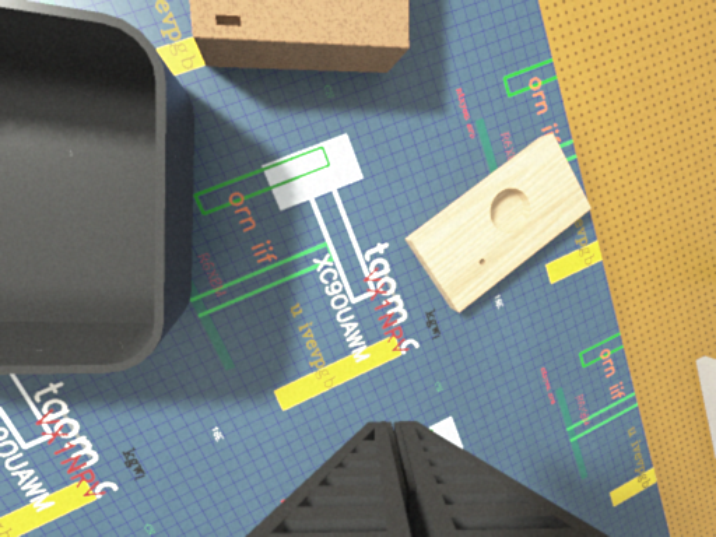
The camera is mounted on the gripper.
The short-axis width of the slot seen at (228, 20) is 0.5 centimetres.
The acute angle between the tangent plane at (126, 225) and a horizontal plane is 0 degrees.
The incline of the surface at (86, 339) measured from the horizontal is 90 degrees.
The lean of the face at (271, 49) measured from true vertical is 0 degrees.
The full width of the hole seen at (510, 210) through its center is 3.2 centimetres.
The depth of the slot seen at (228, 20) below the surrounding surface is 0.5 centimetres.
